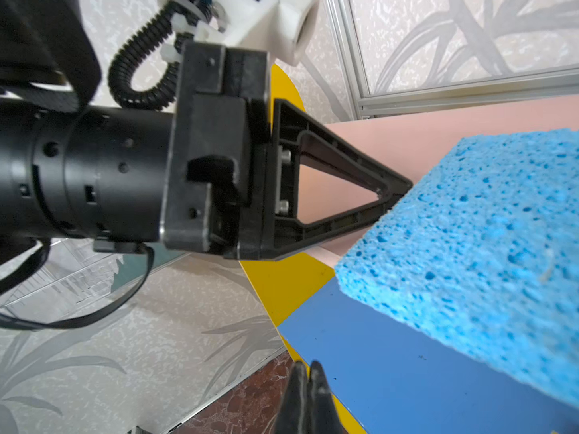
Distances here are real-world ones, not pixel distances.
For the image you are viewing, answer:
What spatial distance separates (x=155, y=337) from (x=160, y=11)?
581mm

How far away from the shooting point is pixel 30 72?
107 millimetres

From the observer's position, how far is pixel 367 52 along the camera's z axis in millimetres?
517

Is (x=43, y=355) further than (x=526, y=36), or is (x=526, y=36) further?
(x=43, y=355)

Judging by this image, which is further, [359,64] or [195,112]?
[359,64]

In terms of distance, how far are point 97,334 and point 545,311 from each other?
26.10 inches

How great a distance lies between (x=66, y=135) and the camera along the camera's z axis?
4.21 inches

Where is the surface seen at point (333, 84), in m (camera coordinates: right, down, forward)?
(0.094, -0.259, 0.561)

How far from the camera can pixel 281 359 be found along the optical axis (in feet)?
1.962

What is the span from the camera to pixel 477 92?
34.4cm

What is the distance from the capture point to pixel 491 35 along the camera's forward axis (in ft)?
1.059

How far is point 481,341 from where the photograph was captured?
0.217 feet

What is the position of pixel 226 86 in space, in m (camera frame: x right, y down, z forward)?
(-0.021, -0.042, 0.094)

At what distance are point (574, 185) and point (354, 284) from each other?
80mm

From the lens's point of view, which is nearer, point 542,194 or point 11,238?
point 542,194

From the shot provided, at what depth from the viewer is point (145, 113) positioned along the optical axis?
119mm

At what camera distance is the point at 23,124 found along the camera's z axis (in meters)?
0.108

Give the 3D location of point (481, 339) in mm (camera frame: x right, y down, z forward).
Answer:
(49, 29, 66)

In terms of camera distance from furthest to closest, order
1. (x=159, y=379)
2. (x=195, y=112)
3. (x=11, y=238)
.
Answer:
1. (x=159, y=379)
2. (x=11, y=238)
3. (x=195, y=112)

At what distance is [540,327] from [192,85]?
0.378ft

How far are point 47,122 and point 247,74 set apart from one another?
0.265 ft

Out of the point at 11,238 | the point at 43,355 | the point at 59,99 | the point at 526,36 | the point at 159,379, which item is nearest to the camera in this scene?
the point at 59,99

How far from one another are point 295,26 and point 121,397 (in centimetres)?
71.9
